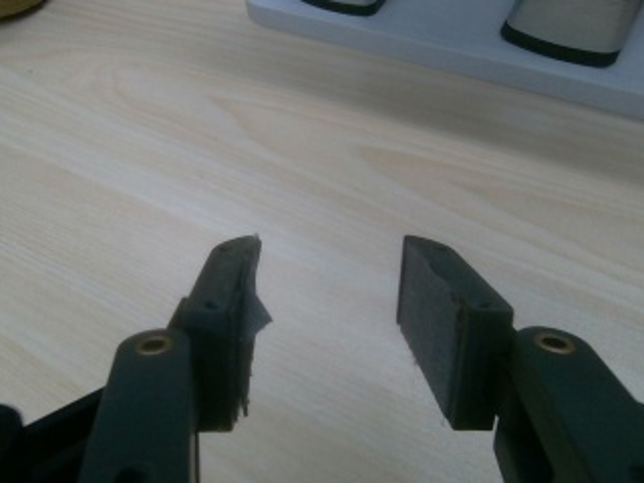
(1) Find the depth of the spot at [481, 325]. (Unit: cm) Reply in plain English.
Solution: In camera coordinates, the spot at [481, 325] has a depth of 7.3 cm.
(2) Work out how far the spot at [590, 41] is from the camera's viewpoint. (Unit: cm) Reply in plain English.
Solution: Along the camera's viewing axis, the spot at [590, 41] is 19.6 cm out.
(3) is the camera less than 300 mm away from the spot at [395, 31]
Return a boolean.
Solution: True
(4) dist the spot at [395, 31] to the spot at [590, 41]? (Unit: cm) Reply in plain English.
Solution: The vector from the spot at [395, 31] to the spot at [590, 41] has a length of 8.6 cm.
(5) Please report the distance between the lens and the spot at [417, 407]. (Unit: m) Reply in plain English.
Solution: In camera coordinates, the spot at [417, 407] has a depth of 0.154 m.
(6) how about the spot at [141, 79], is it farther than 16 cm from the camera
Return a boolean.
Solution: True
